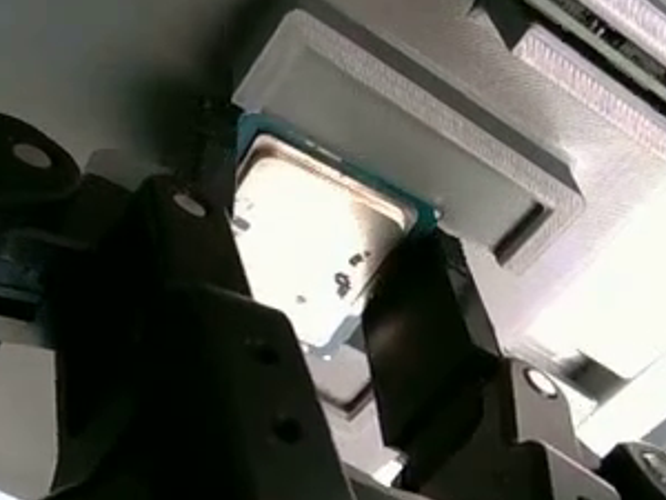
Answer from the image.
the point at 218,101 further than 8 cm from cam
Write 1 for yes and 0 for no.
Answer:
1
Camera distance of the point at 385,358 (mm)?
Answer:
151 mm.
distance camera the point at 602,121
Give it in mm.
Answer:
153 mm.
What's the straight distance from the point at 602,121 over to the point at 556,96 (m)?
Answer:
0.009 m.
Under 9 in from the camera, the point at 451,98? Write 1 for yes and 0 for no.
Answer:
1
